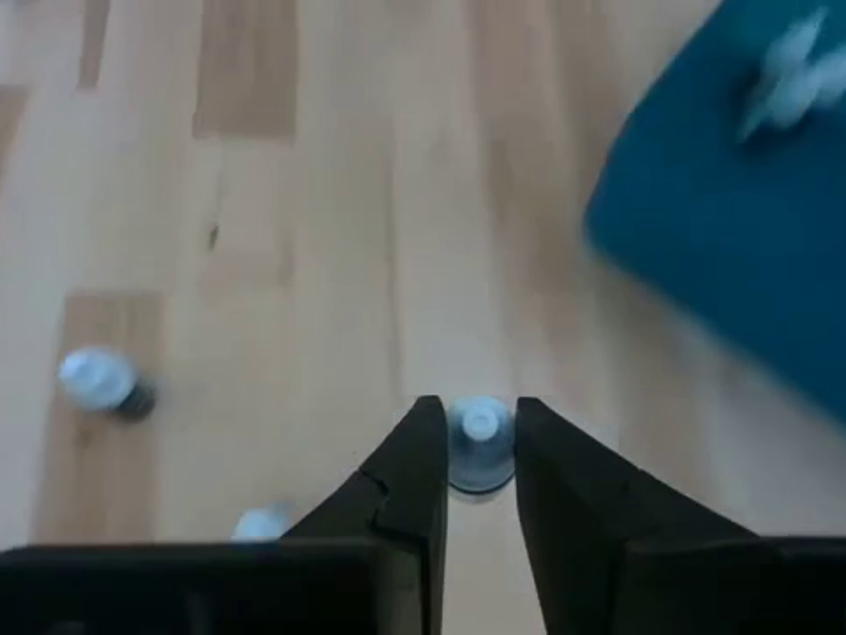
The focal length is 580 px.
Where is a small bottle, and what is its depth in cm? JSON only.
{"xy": [106, 387], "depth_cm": 18.4}
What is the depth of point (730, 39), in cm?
31.6
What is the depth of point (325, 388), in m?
0.228
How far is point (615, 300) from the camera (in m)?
0.257
